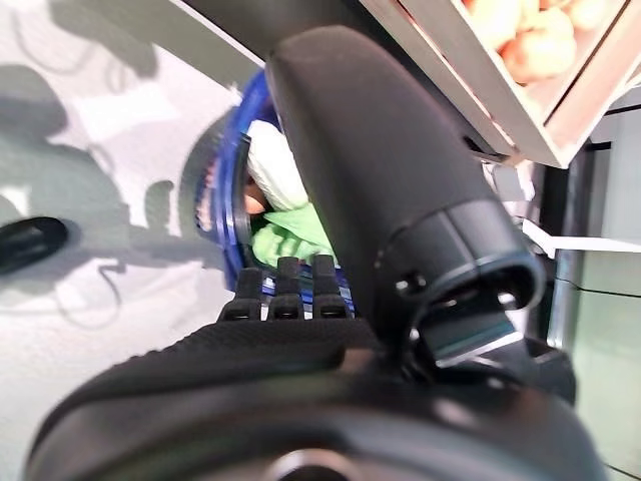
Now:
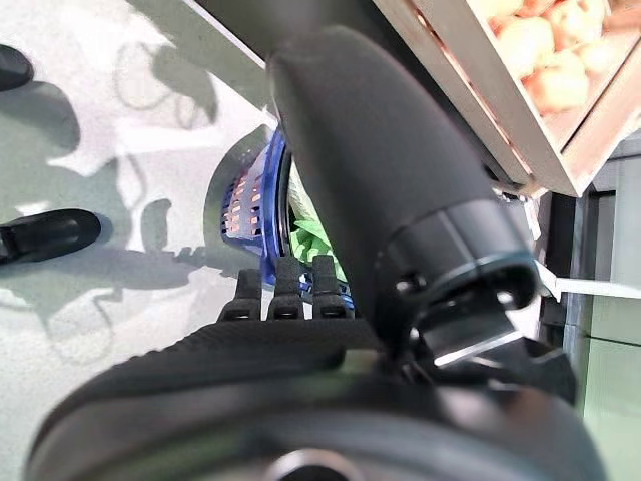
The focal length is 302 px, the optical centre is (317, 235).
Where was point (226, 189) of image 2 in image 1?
[198, 180]
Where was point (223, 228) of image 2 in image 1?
[197, 222]
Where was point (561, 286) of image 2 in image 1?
[554, 243]
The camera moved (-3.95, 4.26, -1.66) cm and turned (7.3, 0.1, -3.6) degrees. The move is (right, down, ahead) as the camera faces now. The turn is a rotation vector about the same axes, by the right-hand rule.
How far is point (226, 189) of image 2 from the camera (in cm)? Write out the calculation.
In image 1: (198, 180)
Lens distortion: small
With the camera's turn undone = (198, 180) rotated by (-7.3, -0.1, 3.6) degrees = (202, 212)
Disparity in x = 202 − 226 = -24 px
Pixels from centre = 202 − 317 = -115 px
Depth = (focal length × move right − pixels from centre × move ahead) ÷ disparity = (302 × (-3.95) − (-115) × (-1.66)) ÷ (-24) = (-1192.9 − 190.9) ÷ (-24) = -1383.8 ÷ (-24) = 57.7 cm
